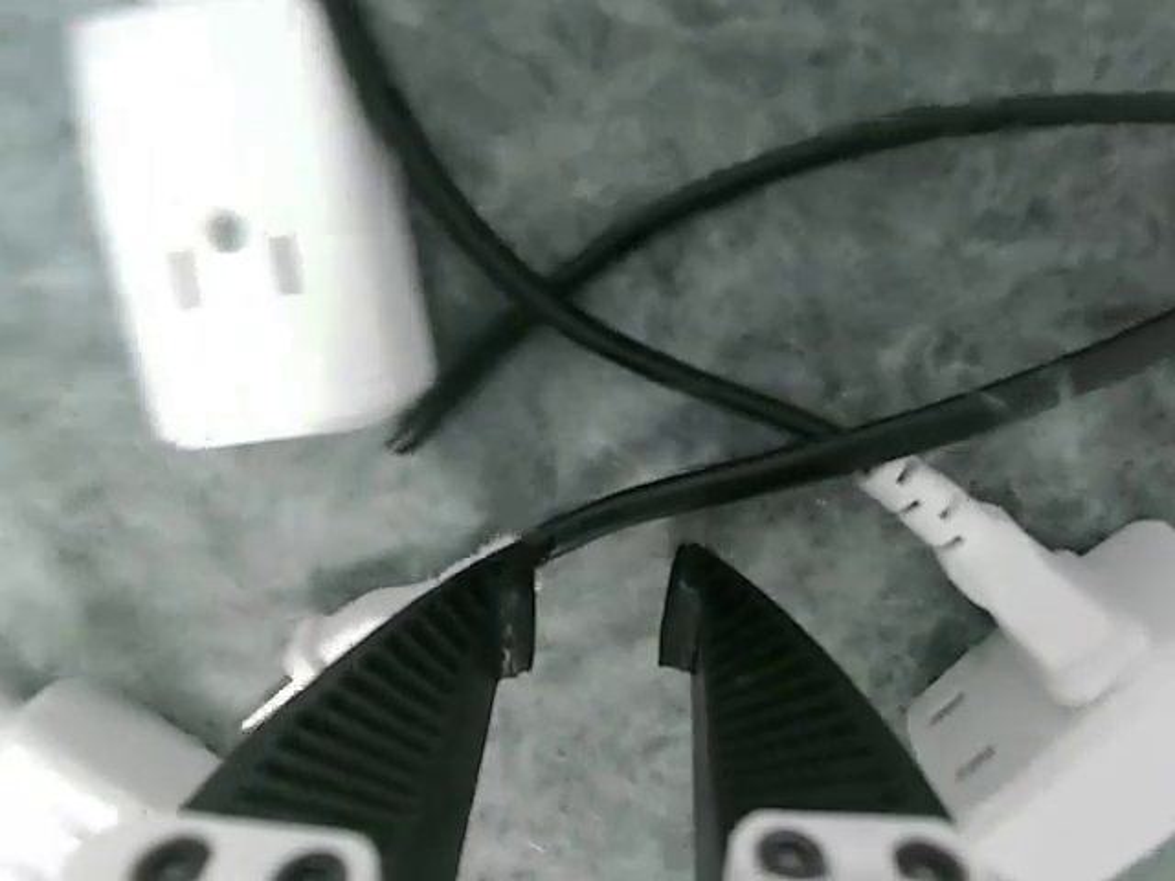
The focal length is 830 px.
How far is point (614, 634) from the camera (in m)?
0.134
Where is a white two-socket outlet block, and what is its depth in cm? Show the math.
Location: (250, 219)
Edge pixels: (104, 244), (399, 185)
Apparent size = √((399 - 104)² + (244 - 185)²) = 301 px
Actual size ≈ 3.4 cm
Depth = focal length · actual size / apparent size = 830 · 3.4 / 301 = 9.4 cm
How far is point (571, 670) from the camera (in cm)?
13.7
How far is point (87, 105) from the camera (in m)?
0.091
